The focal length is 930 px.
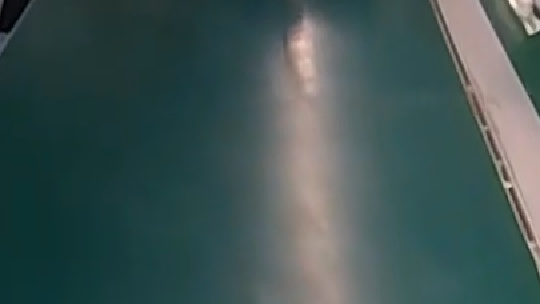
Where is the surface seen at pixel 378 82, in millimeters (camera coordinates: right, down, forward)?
(77, -50, 660)

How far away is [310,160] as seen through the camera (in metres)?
0.62

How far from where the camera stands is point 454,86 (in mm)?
655

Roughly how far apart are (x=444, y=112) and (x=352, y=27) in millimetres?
189

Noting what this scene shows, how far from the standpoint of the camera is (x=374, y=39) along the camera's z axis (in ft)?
2.49

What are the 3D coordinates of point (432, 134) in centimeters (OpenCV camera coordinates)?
(10.4, -1.1, 59.1)

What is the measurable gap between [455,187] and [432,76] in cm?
16.1

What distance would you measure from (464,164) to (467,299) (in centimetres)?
9.1

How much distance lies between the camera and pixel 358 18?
80.7cm

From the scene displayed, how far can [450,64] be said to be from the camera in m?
0.68

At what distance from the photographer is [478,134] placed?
59.9 cm

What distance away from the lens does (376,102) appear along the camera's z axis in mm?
626

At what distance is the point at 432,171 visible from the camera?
1.818ft

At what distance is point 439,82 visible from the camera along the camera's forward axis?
2.188 feet

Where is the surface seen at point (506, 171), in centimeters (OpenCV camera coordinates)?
(14.6, 1.2, 57.4)

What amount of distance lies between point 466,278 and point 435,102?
0.18 m
